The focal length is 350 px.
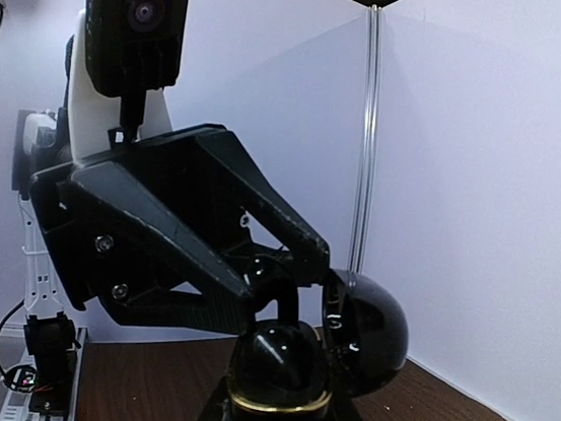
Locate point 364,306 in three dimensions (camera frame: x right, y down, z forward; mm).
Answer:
(21, 24, 80)

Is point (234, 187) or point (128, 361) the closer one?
point (234, 187)

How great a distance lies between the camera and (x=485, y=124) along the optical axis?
602mm

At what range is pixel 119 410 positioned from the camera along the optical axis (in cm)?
45.1

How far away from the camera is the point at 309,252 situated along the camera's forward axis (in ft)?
0.370

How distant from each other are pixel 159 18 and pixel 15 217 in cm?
71.2

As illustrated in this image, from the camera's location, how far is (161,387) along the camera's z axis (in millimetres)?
541

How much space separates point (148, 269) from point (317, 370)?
0.088 metres

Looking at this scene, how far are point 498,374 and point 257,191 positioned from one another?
2.238ft

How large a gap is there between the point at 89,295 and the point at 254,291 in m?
0.094

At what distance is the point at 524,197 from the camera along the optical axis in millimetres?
524

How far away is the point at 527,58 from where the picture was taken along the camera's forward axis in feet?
1.623

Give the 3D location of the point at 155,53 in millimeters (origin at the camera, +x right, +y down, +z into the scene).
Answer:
(-49, -62, 120)

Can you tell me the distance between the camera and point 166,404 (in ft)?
1.629

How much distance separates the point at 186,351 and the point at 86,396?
25.4 cm

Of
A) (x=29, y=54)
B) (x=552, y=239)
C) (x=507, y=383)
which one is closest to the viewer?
(x=552, y=239)

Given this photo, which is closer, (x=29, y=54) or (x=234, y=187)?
(x=234, y=187)

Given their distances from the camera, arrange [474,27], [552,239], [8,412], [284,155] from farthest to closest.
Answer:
[284,155] → [474,27] → [552,239] → [8,412]

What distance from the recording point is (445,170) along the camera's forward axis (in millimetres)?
702

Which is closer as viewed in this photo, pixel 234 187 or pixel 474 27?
pixel 234 187

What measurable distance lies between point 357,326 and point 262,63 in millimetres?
803

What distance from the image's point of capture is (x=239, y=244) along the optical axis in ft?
0.519

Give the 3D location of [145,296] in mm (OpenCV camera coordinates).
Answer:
(-53, 34, 126)
